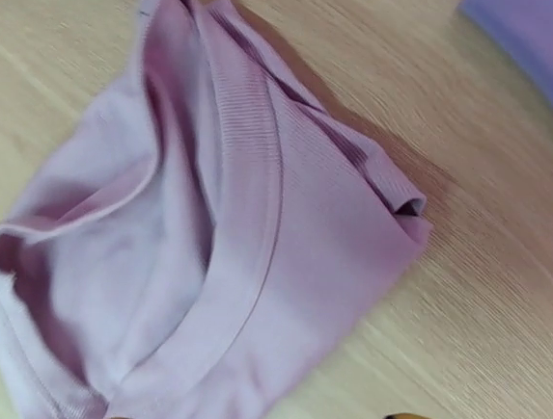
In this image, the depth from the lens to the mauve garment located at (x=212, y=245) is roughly 17.9 cm.
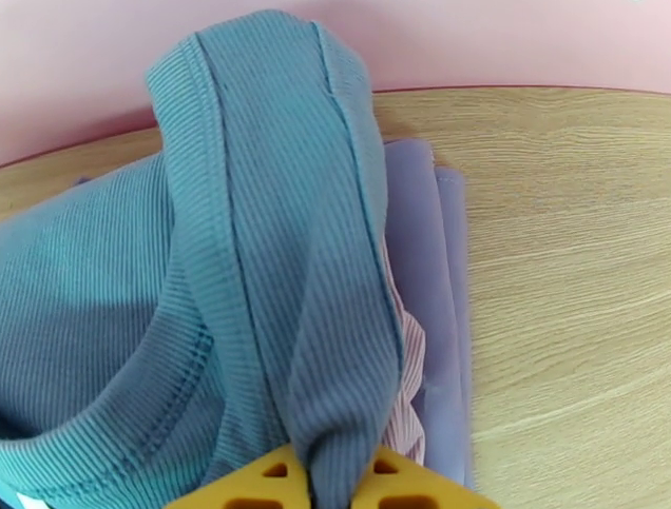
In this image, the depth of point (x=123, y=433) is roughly 9.5 cm.
